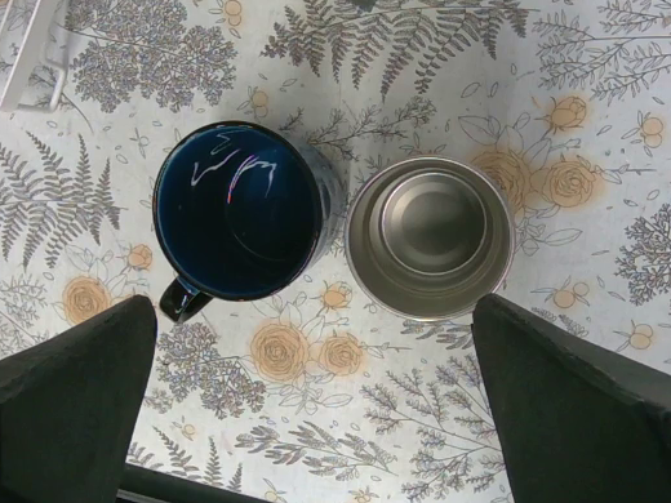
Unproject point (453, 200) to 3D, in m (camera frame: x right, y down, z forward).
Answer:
(0.070, -0.030, 0.335)

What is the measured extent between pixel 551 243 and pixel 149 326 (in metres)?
0.255

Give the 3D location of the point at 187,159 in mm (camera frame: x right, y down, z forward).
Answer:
(-77, -48, 285)

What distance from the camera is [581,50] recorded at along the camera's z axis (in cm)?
31.1

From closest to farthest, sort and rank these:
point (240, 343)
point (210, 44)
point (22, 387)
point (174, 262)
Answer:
point (22, 387)
point (174, 262)
point (210, 44)
point (240, 343)

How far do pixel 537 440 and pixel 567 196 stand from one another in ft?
0.798

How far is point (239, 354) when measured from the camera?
37.7cm

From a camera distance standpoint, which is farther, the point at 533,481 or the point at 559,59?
the point at 559,59

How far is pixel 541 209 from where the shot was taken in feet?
1.072

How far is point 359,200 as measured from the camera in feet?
0.868

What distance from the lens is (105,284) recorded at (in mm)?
391

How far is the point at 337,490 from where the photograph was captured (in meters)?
0.377

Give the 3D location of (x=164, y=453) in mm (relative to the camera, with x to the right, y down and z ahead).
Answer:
(-123, 145, 400)

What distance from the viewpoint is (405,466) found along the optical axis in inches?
14.35

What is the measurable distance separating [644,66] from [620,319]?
0.465 feet

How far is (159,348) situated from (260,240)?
11.3 cm

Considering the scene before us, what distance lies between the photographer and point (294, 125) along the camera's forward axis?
349 mm

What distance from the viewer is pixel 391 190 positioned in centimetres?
33.5

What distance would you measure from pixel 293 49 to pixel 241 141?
3.28 inches

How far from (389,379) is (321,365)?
44mm

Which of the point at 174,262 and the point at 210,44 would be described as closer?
the point at 174,262

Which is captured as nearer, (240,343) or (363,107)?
(363,107)

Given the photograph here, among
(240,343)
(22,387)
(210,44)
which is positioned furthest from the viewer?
(240,343)
